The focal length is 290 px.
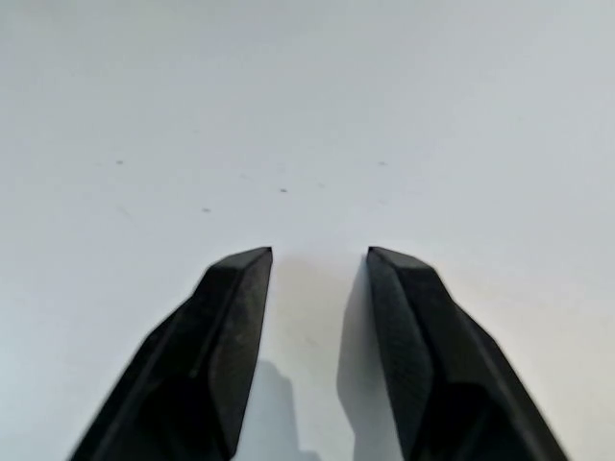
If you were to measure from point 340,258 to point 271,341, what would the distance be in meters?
0.04

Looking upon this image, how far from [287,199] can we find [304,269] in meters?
0.03

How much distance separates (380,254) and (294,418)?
53 millimetres

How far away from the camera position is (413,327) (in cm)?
6.1

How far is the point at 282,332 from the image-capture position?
3.66 inches

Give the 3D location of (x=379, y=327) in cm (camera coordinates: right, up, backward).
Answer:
(1.9, -2.3, -8.3)

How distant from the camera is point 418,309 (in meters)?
0.06

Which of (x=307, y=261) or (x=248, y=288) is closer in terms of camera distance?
(x=248, y=288)

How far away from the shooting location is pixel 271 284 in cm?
10.0

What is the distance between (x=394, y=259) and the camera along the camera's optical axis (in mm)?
81

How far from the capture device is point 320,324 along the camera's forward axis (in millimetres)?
94

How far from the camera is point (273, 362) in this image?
0.09 m

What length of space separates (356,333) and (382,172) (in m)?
0.07

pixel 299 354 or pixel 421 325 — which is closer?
pixel 421 325

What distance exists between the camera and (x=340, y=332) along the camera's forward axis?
9.2cm

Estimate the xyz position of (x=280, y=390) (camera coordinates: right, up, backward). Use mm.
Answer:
(-9, -42, -85)

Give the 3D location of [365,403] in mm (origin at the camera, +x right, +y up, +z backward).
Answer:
(15, -44, -82)

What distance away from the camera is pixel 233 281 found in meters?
0.07

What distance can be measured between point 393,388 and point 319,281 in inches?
1.60
